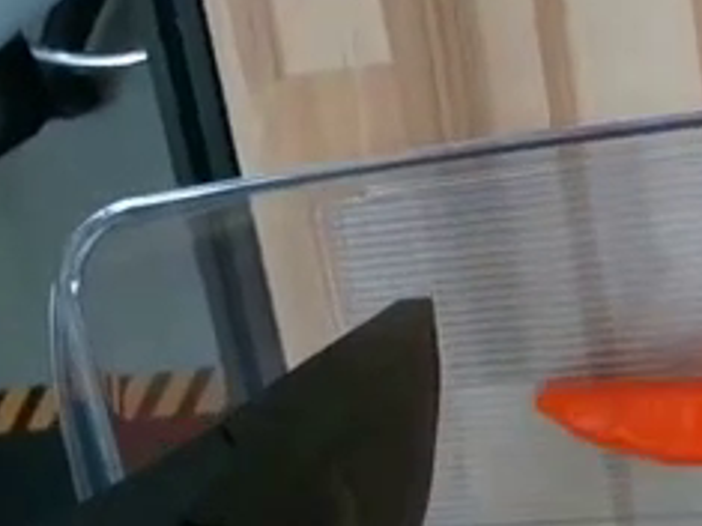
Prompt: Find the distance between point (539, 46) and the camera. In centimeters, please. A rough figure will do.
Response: Approximately 26 cm.

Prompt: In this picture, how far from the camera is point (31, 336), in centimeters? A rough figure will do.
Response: It's roughly 133 cm from the lens.

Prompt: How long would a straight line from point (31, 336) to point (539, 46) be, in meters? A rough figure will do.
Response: Around 1.16 m, point to point.

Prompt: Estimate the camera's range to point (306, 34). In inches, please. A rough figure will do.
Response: It's 11 in away.

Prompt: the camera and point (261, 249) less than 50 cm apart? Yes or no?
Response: yes

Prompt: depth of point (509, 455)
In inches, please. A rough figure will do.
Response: Its depth is about 12 in.

